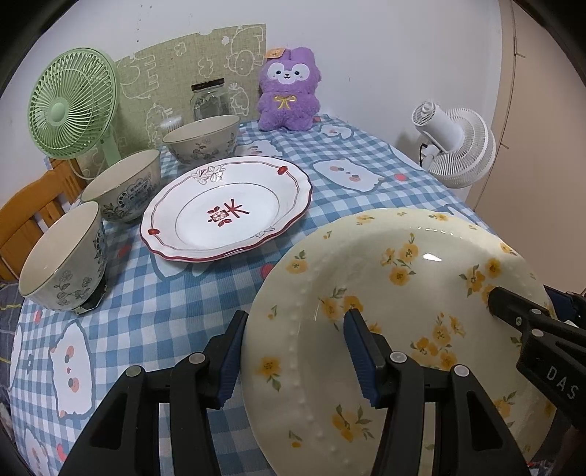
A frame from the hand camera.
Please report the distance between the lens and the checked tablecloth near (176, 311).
about 15.7 cm
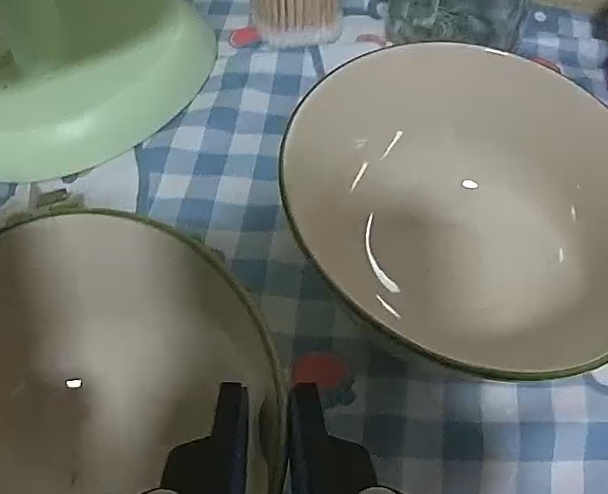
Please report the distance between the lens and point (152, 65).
about 26.0 cm
